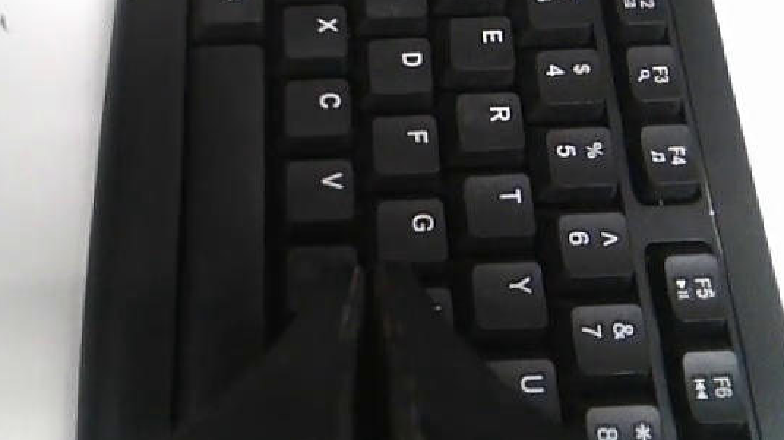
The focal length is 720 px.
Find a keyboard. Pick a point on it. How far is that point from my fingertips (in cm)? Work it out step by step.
Where the fingertips would meet: pixel (368, 352), depth ≈ 12.0 cm
Keyboard: pixel (426, 48), depth ≈ 16.5 cm
Forward = object depth - fingertip depth = 16.5 - 12.0 = 4.5 cm
Right of the fingertips ≈ 1.4 cm
Down from the fingertips ≈ -5.7 cm
Total distance = √(forward² + right² + down²) = √(4.5² + 1.4² + (-5.7)²) = 7.4 cm
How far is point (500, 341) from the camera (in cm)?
14.5
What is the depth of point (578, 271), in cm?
14.8
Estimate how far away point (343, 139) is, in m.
0.158
